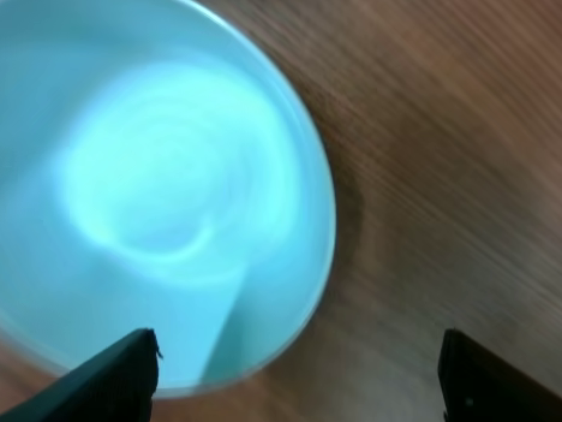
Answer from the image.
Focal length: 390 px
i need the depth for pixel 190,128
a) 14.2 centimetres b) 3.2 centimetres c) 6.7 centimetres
a)
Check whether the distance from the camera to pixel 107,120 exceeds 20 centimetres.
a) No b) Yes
a)
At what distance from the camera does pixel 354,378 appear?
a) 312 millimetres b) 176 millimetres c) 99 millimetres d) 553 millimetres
b)
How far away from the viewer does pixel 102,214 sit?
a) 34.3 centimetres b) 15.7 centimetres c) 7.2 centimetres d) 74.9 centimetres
b)
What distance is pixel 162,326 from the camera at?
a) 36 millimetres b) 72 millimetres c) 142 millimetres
c)
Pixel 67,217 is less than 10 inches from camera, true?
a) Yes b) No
a)
